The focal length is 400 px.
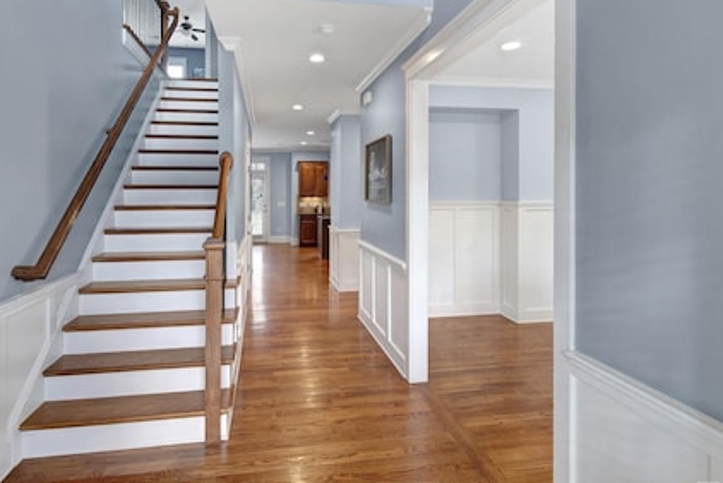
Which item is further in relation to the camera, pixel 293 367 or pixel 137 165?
pixel 137 165

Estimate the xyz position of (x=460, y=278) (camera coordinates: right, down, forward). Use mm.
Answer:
(1023, 374, 4509)

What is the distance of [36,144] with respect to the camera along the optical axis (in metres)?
1.98

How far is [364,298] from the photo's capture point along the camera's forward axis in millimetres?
4051

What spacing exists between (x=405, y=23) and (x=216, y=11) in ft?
3.77

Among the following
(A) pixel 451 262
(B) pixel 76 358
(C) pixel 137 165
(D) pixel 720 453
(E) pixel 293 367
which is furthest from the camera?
(A) pixel 451 262

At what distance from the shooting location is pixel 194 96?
4665 millimetres

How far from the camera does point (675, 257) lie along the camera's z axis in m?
1.04

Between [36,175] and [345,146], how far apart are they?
3.88 m

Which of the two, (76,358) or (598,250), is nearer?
(598,250)

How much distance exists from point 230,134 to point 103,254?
1310 millimetres

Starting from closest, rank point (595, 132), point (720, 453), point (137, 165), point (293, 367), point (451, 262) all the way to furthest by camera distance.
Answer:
point (720, 453)
point (595, 132)
point (293, 367)
point (137, 165)
point (451, 262)

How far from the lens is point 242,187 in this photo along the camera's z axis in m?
3.70

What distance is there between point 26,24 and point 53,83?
0.37m

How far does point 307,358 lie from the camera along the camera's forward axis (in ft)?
10.6

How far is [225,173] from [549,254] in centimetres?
336

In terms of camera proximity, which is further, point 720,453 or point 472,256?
point 472,256

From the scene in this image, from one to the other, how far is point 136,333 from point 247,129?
3204mm

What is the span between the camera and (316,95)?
426 centimetres

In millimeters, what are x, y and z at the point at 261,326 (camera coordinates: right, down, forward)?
(-1022, 825, 3987)

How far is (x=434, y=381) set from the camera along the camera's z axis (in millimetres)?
2955

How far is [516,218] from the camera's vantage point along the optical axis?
433 cm

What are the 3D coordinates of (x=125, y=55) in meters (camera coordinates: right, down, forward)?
(-2.22, -1.75, 3.48)
